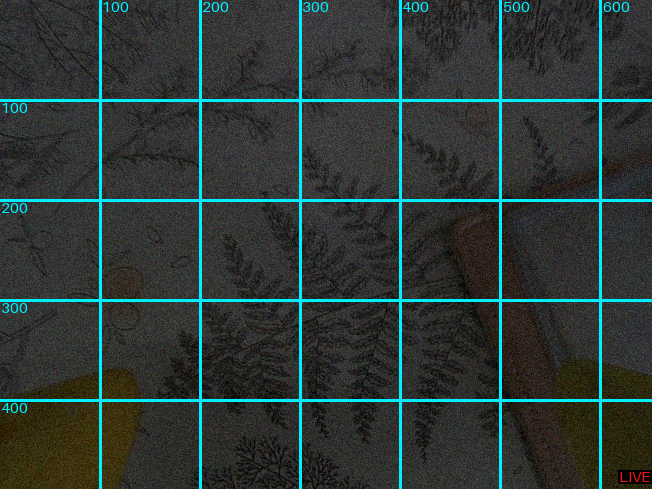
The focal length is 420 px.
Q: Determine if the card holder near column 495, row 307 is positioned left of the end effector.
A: No
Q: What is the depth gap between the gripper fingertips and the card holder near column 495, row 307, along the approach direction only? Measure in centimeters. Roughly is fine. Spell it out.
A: Three centimetres
